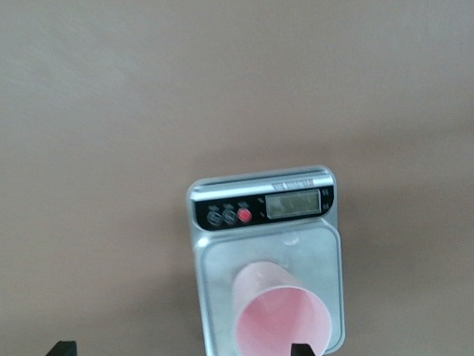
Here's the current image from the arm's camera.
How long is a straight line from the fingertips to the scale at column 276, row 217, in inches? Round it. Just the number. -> 7
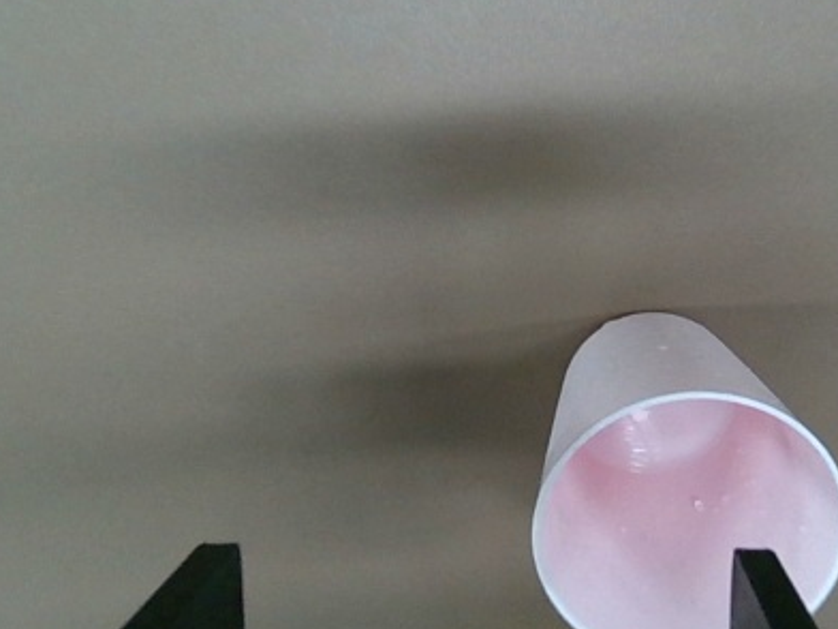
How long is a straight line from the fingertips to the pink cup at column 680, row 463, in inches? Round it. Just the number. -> 5
